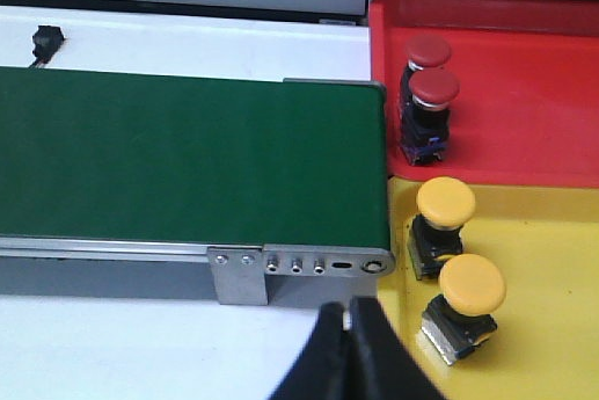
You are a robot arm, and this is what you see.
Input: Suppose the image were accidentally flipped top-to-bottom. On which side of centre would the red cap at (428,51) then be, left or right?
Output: right
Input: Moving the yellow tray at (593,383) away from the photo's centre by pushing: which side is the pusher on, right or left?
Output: left
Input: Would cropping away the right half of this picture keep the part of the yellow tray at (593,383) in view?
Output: no
